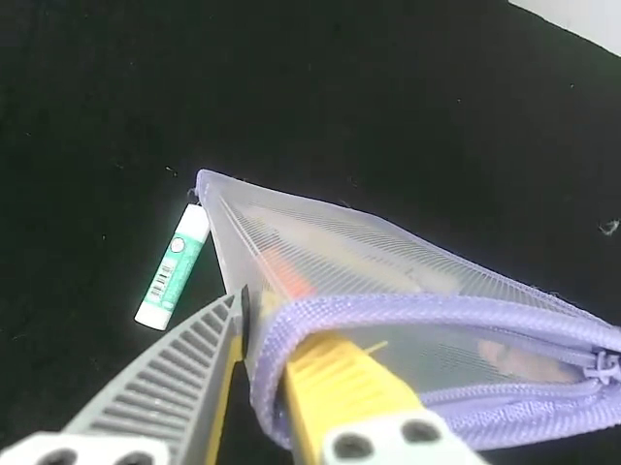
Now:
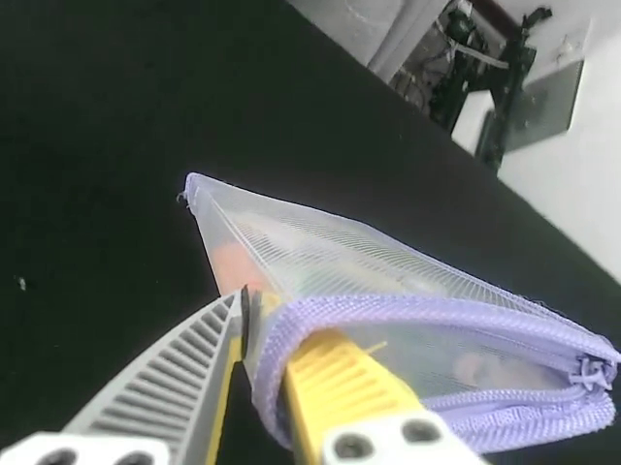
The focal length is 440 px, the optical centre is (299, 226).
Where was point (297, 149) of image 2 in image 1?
[230, 38]
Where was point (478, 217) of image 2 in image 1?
[478, 55]
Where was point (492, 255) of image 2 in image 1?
[504, 96]
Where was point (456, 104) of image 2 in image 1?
out of view
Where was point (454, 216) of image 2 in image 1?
[447, 62]
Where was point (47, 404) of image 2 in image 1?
[39, 393]
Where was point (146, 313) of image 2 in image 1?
[112, 275]
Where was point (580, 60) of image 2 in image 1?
out of view
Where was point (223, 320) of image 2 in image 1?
on the gripper
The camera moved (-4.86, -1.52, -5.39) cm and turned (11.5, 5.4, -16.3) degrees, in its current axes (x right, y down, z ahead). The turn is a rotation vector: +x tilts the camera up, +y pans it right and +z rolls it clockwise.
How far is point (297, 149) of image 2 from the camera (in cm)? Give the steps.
Same point in image 1: (230, 38)
Lens distortion: small
Corrected for the turn = (230, 38) rotated by (-11.5, -5.4, 16.3) degrees = (234, 116)
Shift in x = 234 − 297 = -63 px
Pixels from centre = 234 − 299 = -65 px
Depth = (focal length × move right − pixels from centre × move ahead) / shift = (440 × (-4.86) − (-65) × (-5.39)) / (-63) = (-2138.4 − 350.35) / (-63) = -2488.75 / (-63) = 39.5 cm
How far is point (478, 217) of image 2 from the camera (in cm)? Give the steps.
Same point in image 1: (478, 55)
Lens distortion: small
Corrected for the turn = (478, 55) rotated by (-11.5, -5.4, 16.3) degrees = (450, 200)
Shift in x = 450 − 478 = -28 px
Pixels from centre = 450 − 299 = 151 px
Depth = (focal length × move right − pixels from centre × move ahead) / shift = (440 × (-4.86) − 151 × (-5.39)) / (-28) = (-2138.4 − (-813.89)) / (-28) = -1324.51 / (-28) = 47.3 cm
